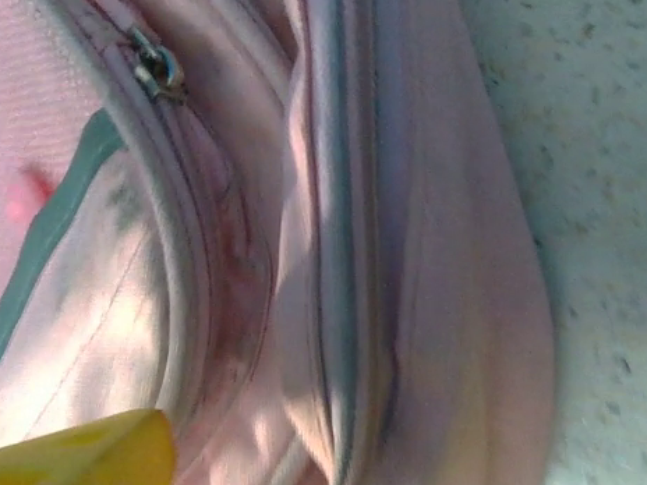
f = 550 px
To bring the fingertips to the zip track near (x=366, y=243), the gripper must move 0.8 cm to the left, 3.3 cm up and 0.9 cm forward.
